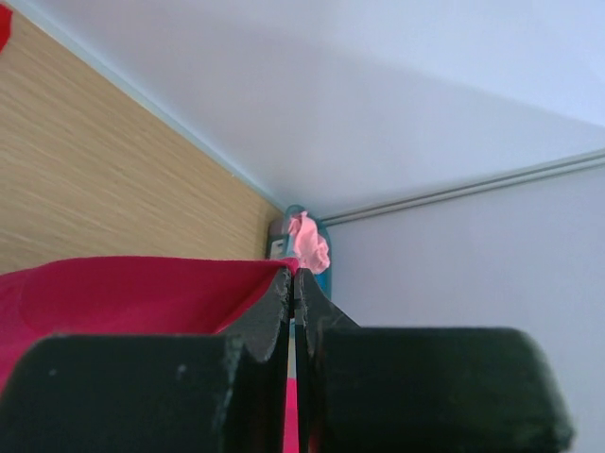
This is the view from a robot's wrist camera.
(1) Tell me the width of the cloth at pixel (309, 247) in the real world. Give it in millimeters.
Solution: 96 mm
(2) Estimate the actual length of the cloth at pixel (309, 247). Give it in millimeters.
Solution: 177 mm
